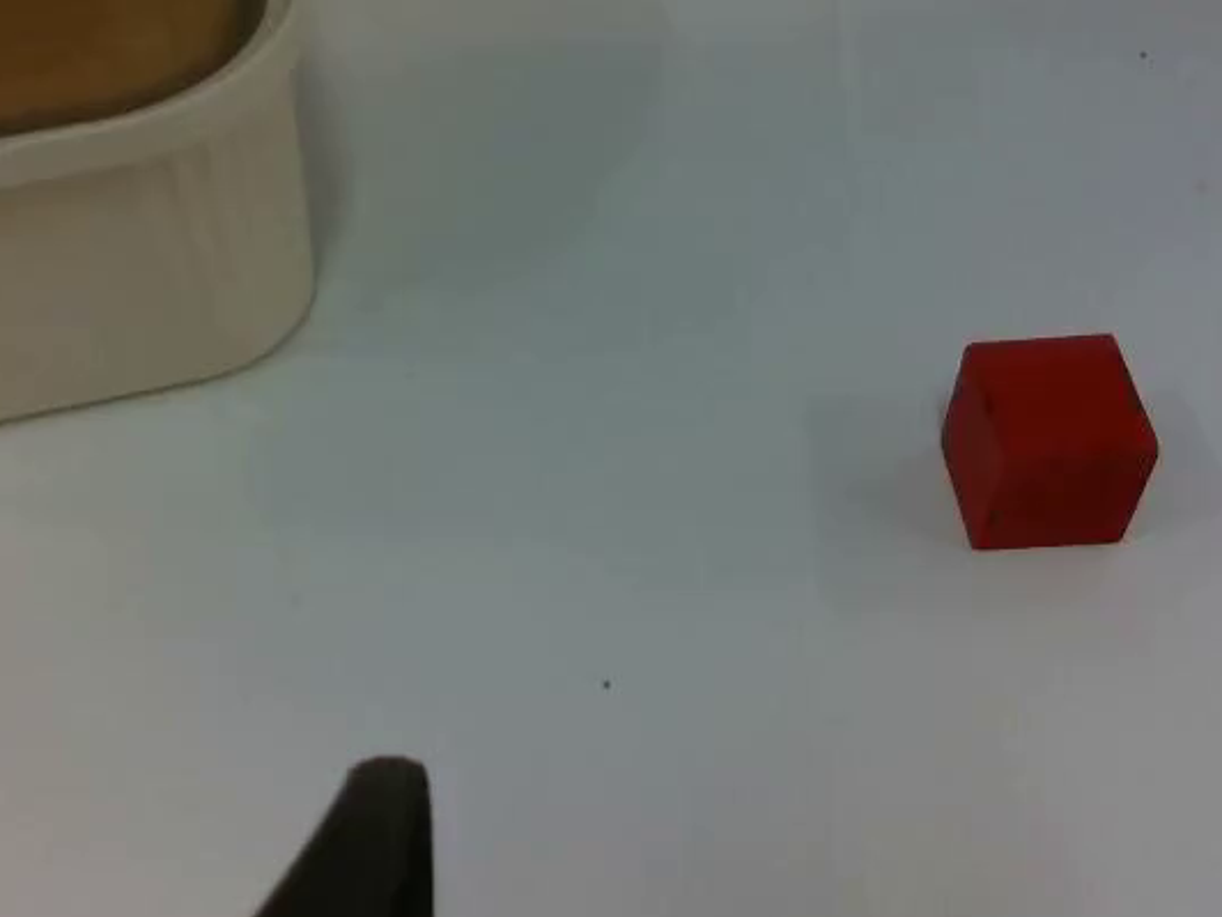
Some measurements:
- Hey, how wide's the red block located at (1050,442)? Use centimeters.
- 7.2 cm
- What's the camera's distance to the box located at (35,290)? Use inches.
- 19.5 in
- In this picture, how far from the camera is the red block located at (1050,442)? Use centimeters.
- 44.8 cm
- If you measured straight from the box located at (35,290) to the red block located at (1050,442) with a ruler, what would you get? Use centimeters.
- 34.6 cm
